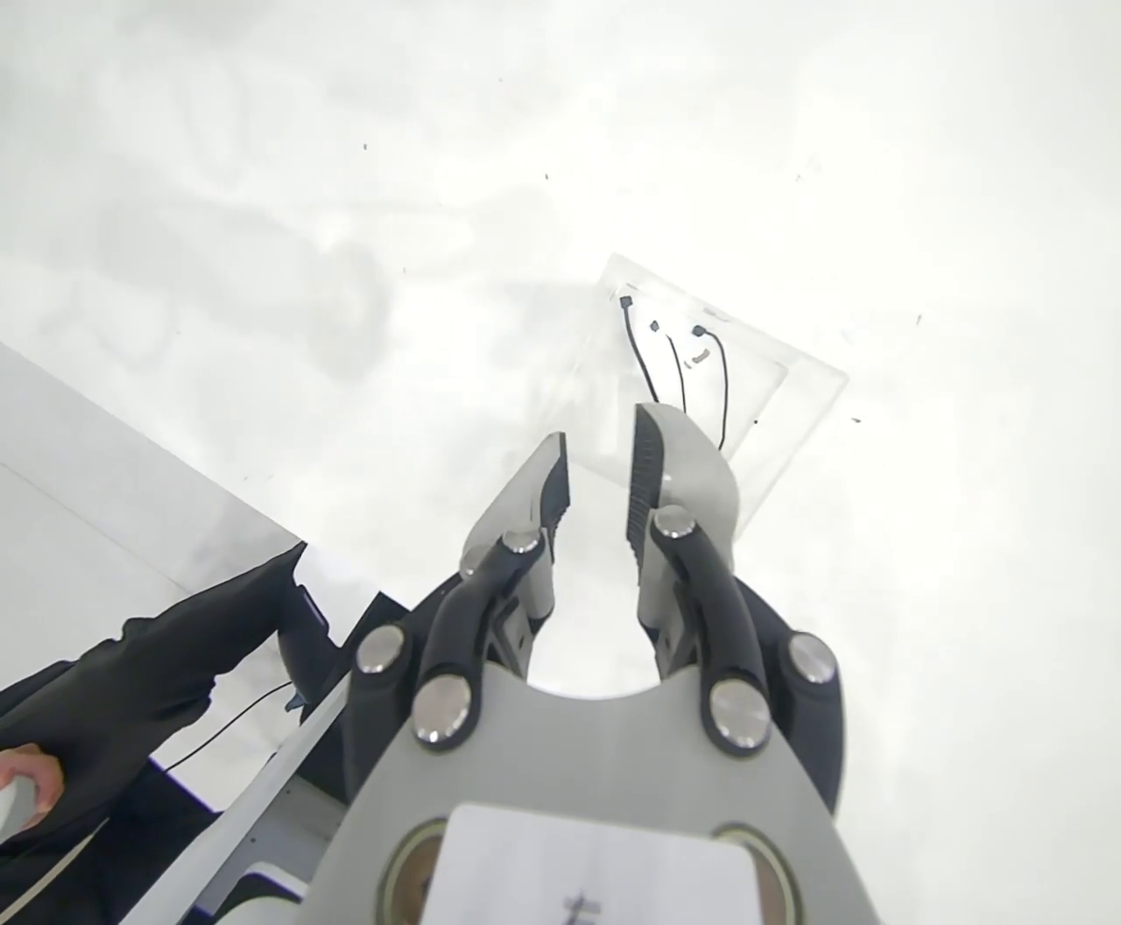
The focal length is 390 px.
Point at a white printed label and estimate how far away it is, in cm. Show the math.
Location: (508, 865)
Edge pixels: (437, 864), (752, 864)
Apparent size = 752 - 437 = 315 px
Real size ≈ 3.6 cm
Distance = focal length * real size / apparent size = 390 * 3.6 / 315 = 4.5 cm
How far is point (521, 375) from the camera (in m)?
0.184
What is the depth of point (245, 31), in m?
0.158
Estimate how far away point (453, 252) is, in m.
0.173
